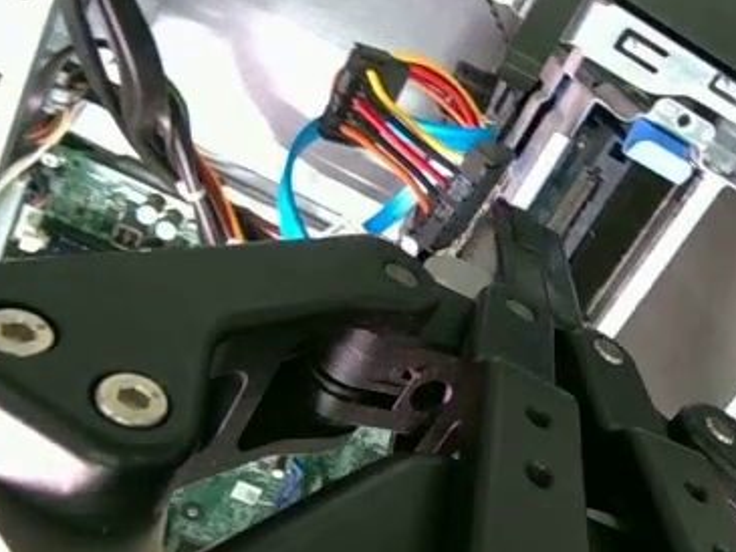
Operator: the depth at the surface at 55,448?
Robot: It's about 69 millimeters away.
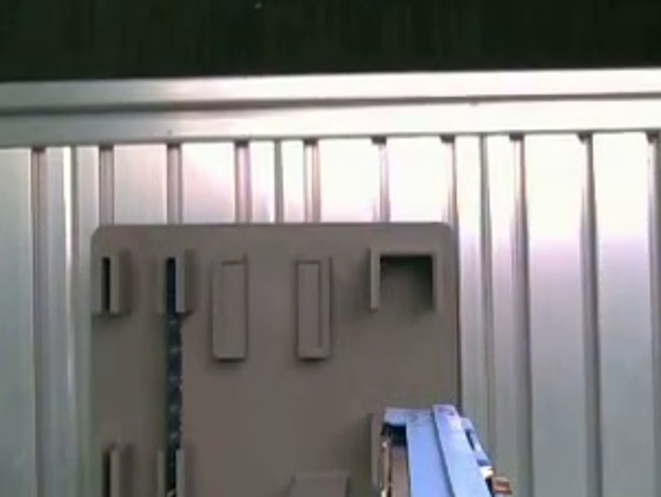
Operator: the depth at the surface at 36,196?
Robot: It's about 514 millimeters away.
